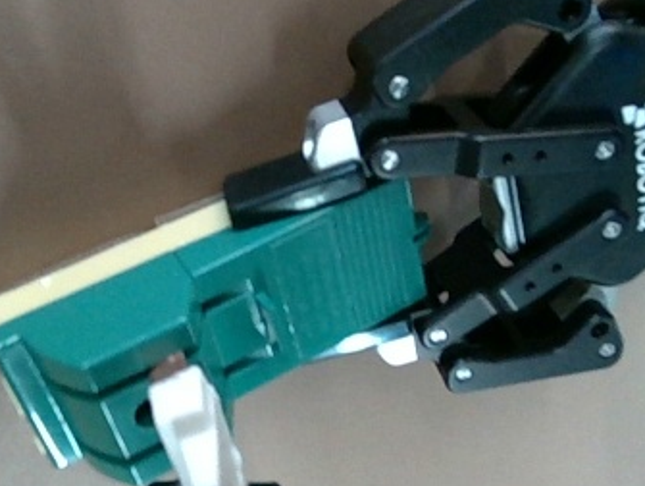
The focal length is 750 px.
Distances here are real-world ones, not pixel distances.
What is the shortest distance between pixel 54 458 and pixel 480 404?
0.176m

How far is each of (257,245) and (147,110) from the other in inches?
1.82

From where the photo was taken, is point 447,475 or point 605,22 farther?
point 447,475

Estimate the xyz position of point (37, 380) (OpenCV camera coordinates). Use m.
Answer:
(-0.070, 0.034, 0.176)

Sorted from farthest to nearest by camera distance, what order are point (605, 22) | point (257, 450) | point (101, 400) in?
point (257, 450) → point (605, 22) → point (101, 400)

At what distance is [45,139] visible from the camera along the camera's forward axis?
7.26 inches

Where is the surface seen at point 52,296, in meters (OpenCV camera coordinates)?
(-0.069, 0.014, 0.186)

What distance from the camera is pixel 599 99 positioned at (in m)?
0.198

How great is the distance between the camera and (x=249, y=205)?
195 mm

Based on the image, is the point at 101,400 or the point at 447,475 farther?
the point at 447,475

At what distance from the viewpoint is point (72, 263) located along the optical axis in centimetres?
19.7

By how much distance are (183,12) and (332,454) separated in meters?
0.166

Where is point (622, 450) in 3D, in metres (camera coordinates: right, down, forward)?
(0.143, 0.100, 0.365)

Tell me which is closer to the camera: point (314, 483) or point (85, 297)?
point (85, 297)

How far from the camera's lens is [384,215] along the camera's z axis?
0.681 feet

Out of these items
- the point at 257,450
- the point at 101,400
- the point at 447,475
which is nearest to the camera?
the point at 101,400

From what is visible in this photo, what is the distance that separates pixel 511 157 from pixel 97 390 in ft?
0.386

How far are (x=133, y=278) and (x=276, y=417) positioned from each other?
9.1cm

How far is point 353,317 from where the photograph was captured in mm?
215

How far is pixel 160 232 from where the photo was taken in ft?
0.661

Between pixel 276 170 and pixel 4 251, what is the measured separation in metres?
0.075

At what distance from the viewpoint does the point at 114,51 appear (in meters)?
0.185

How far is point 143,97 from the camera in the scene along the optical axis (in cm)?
19.3
